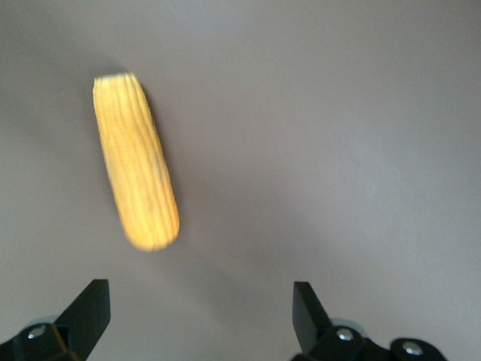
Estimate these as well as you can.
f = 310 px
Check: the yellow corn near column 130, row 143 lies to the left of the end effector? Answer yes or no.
yes
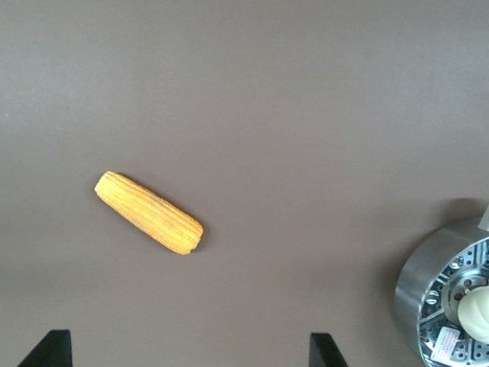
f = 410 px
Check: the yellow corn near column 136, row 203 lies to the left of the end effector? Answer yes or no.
yes
